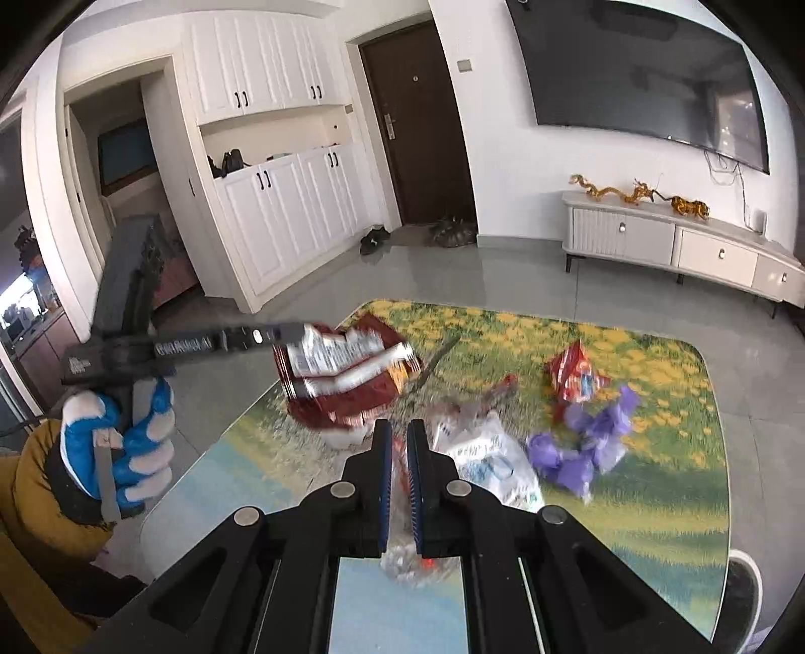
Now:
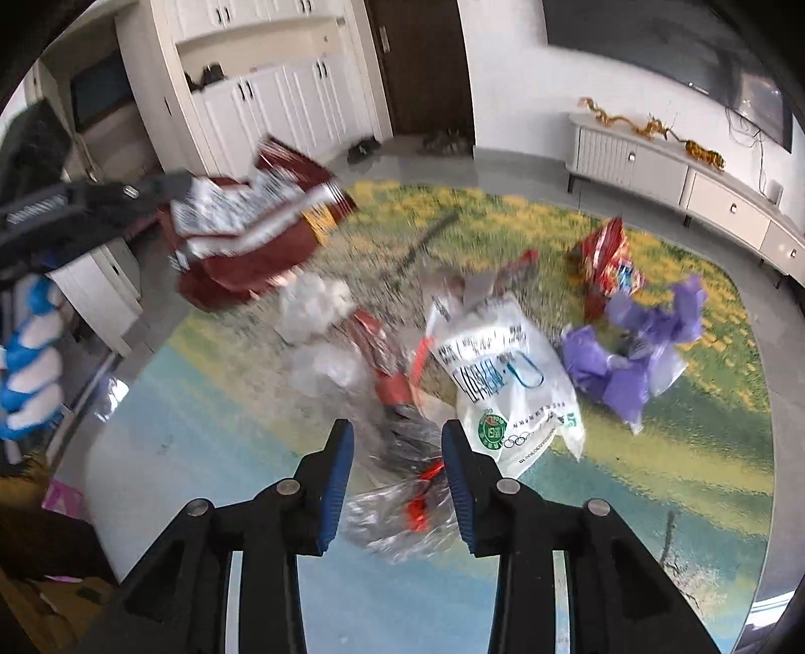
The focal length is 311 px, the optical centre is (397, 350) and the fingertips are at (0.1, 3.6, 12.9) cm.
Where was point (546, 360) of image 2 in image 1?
[518, 458]
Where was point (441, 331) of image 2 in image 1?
[443, 444]
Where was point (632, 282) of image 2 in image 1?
[593, 386]
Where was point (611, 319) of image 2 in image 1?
[567, 424]
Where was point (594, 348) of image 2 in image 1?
[548, 449]
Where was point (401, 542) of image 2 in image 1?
[419, 573]
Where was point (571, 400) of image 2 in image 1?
[533, 484]
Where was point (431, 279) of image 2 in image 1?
[436, 409]
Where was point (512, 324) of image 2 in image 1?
[492, 436]
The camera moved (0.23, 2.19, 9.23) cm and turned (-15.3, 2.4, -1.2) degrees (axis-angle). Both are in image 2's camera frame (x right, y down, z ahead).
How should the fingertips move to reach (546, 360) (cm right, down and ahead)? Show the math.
Match in image 1: (518, 458)
Lens distortion: significant, but it mostly cancels in the depth
Corrected for the turn = (518, 458) rotated by (15.3, -2.4, 1.2) degrees = (496, 372)
Disparity in x = 496 - 546 = -50 px
Pixels from centre = 496 - 397 = 99 px
Depth = (focal length * move right - pixels from centre * move ahead) / disparity = (311 * 0.23 - 99 * 9.23) / (-50) = (71.53 - 913.77) / (-50) = -842.24 / (-50) = 16.8 cm
Right of the camera ≈ 8.8 cm
Down from the camera ≈ 0.6 cm
Offset = (right, down, depth) - fingertips = (8.8, 0.6, 16.8) - (0.1, 3.6, 12.9) = (8.7, -3.0, 3.9) cm
Between the fingers? no
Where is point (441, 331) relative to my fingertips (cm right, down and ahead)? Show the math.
Match in image 1: (443, 444)
Lens distortion: too large to triangulate
Depth by eye ≈ 17.4 cm
Right of the camera = (x - centre x) * depth / focal length = (441 - 397) * 17.4 / 311 = 2.5 cm
Down from the camera = (y - centre y) * depth / focal length = (331 - 350) * 17.4 / 311 = -1.1 cm
Offset = (right, down, depth) - fingertips = (2.5, -1.1, 17.4) - (0.1, 3.6, 12.9) = (2.4, -4.7, 4.5) cm
Between the fingers? no
